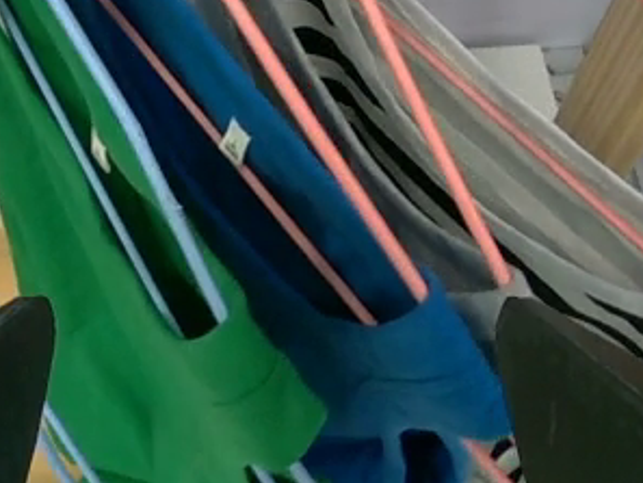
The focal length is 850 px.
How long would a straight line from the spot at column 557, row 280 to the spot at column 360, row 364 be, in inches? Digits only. 4.4
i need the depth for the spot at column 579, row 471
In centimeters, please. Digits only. 11.3
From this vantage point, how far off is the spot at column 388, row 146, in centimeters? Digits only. 42.2
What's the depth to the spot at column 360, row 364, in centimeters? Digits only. 29.4
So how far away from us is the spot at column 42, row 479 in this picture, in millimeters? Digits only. 610
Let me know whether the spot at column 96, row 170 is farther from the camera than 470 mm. no
